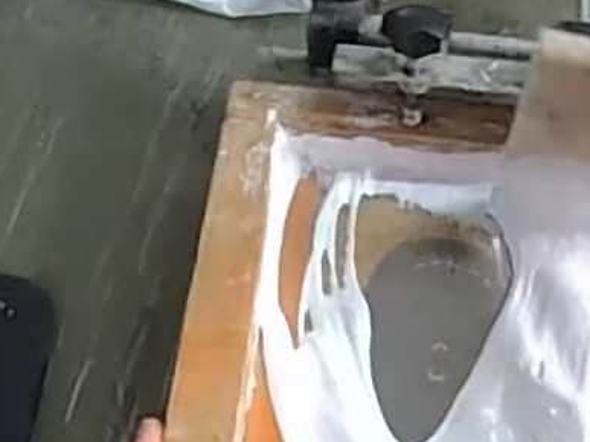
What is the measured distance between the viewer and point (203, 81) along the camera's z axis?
61.5cm

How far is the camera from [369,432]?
40.8 centimetres

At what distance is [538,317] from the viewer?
44.0cm

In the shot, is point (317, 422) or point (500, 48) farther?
point (500, 48)

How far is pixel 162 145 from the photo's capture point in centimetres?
58.5

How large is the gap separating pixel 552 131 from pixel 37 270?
289 millimetres

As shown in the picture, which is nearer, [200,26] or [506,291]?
[506,291]

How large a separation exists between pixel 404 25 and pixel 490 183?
9.4 centimetres

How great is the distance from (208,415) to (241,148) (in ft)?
0.47

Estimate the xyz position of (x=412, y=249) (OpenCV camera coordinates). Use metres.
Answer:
(0.060, 0.014, 0.469)

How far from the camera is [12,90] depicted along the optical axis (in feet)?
1.99

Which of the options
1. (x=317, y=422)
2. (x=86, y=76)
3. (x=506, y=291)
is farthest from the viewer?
(x=86, y=76)

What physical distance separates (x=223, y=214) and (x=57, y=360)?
12.3 centimetres

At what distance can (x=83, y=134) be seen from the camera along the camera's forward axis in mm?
588

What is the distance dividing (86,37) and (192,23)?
0.236 feet

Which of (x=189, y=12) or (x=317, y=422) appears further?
(x=189, y=12)

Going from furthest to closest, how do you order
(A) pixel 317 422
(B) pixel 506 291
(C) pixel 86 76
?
1. (C) pixel 86 76
2. (B) pixel 506 291
3. (A) pixel 317 422

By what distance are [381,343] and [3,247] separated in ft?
0.76

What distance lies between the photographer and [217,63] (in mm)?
626

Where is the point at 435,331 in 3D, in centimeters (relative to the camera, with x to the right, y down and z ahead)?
(6.7, 5.3, 44.5)

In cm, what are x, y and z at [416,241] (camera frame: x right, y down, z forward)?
(6.2, 1.0, 47.2)

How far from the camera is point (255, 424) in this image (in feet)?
1.38

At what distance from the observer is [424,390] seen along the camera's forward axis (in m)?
0.42
